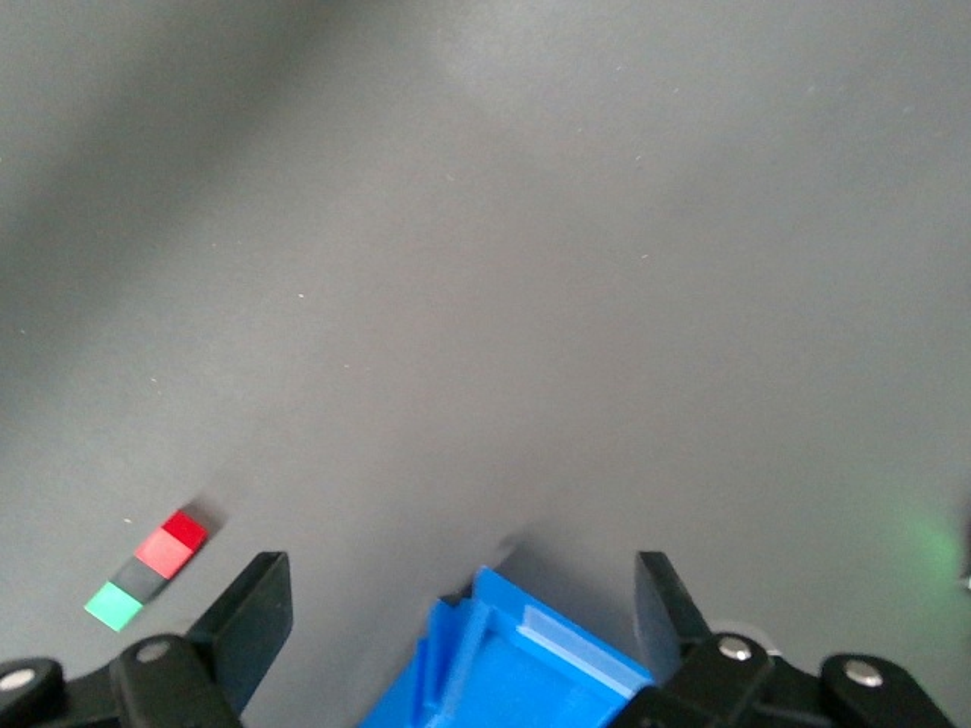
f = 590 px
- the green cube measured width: 0.040 m
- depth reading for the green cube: 0.543 m
